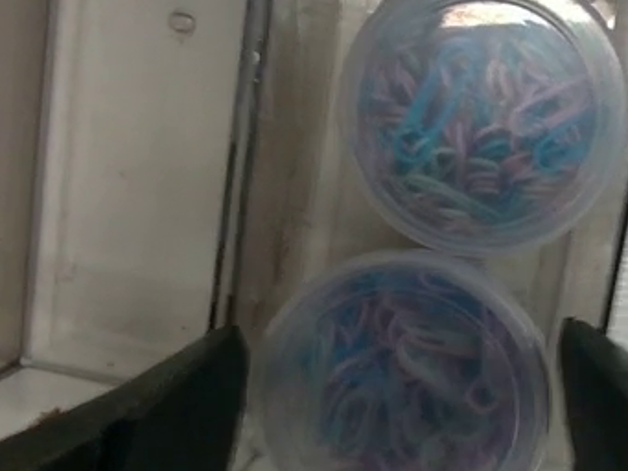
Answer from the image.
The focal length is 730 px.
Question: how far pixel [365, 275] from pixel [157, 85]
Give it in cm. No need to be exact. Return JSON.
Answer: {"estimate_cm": 10}

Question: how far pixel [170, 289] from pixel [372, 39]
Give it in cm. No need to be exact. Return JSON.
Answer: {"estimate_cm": 11}

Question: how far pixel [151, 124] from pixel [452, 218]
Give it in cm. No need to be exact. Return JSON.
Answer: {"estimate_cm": 10}

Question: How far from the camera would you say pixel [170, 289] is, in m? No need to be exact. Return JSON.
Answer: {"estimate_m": 0.22}

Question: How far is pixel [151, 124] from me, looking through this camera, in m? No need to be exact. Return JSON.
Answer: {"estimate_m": 0.22}

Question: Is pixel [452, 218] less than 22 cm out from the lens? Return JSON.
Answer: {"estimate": true}

